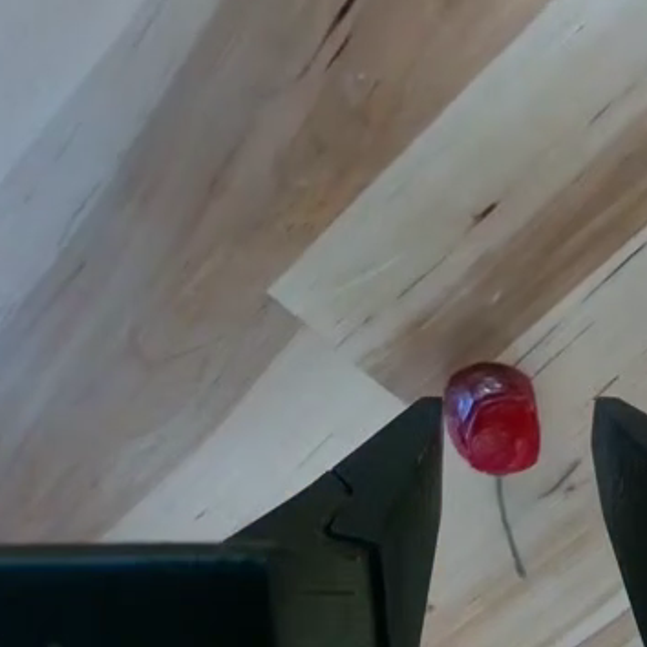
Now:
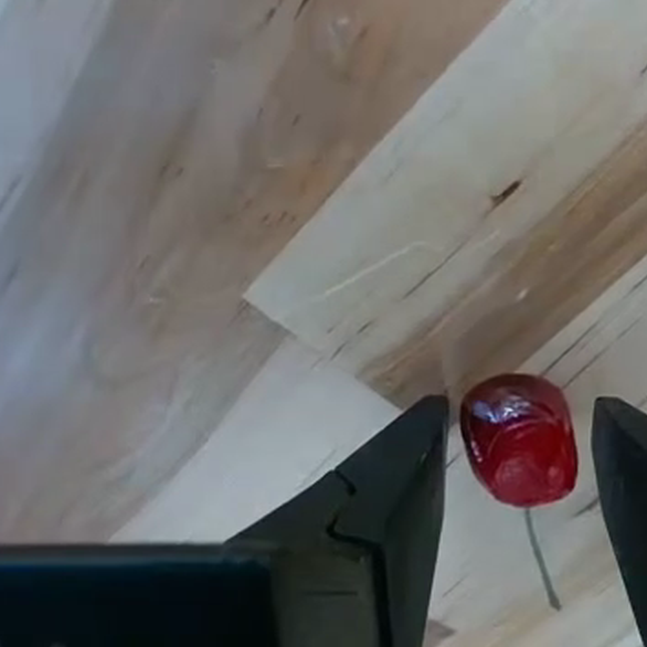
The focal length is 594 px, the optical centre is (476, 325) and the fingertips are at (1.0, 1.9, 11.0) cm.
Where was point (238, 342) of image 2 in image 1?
[261, 330]
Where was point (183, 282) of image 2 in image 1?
[219, 278]
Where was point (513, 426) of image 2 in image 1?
[487, 402]
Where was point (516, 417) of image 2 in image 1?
[489, 394]
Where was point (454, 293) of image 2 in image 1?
[441, 294]
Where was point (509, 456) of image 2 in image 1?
[482, 426]
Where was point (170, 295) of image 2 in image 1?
[207, 289]
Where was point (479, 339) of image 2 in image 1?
[461, 333]
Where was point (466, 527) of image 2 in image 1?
[447, 502]
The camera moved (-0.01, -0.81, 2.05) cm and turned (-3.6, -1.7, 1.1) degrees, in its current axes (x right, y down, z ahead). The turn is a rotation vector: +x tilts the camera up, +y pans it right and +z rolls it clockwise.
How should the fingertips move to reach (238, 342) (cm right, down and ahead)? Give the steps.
Match in image 1: (261, 330)
Lens distortion: small
Corrected for the turn = (261, 330) rotated by (3.6, 1.7, -1.1) degrees = (280, 297)
Disparity in y = 297 - 342 = -45 px
Pixels from centre = 297 - 325 = -28 px
Depth = (focal length * move down - pixels from centre * move ahead) / disparity = (594 * (-0.81) - (-28) * 2.05) / (-45) = (-481.14 - (-57.4)) / (-45) = -423.74 / (-45) = 9.4 cm
Right of the camera = (x - centre x) * depth / focal length = (238 - 476) * 9.4 / 594 = -3.8 cm
Down from the camera = (y - centre y) * depth / focal length = (342 - 325) * 9.4 / 594 = 0.3 cm
From the fingertips = (right, down, depth) - fingertips = (-3.8, 0.3, 9.4) - (1.0, 1.9, 11.0) = (-4.8, -1.6, -1.6) cm
Between the fingers? no
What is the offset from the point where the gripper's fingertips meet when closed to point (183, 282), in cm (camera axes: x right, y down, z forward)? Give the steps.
Match in image 1: (219, 278)
Lens distortion: small
Corrected for the turn = (219, 278) rotated by (3.6, 1.7, -1.1) degrees = (237, 246)
Disparity in x = 237 - 183 = 54 px
Pixels from centre = 237 - 476 = -239 px
Depth = (focal length * move right - pixels from centre * move ahead) / disparity = (594 * (-0.01) - (-239) * 2.05) / 54 = (-5.94 - (-489.95)) / 54 = 484.01 / 54 = 9.0 cm
Right of the camera = (x - centre x) * depth / focal length = (183 - 476) * 9.0 / 594 = -4.4 cm
Down from the camera = (y - centre y) * depth / focal length = (282 - 325) * 9.0 / 594 = -0.7 cm
From the fingertips = (right, down, depth) - fingertips = (-4.4, -0.7, 9.0) - (1.0, 1.9, 11.0) = (-5.4, -2.6, -2.0) cm
Between the fingers? no
